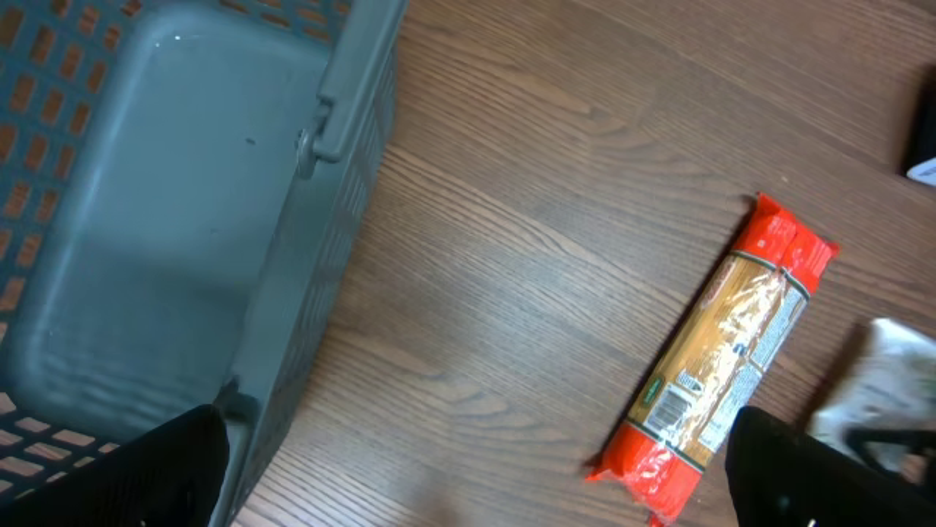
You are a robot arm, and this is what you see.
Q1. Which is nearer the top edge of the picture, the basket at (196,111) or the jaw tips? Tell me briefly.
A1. The basket at (196,111) is nearer the top of the picture than the jaw tips.

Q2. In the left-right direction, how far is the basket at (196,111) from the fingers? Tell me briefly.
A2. About 24.0cm left.

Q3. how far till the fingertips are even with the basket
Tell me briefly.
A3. 35.9cm ahead.

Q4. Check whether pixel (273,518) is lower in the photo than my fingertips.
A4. Yes.

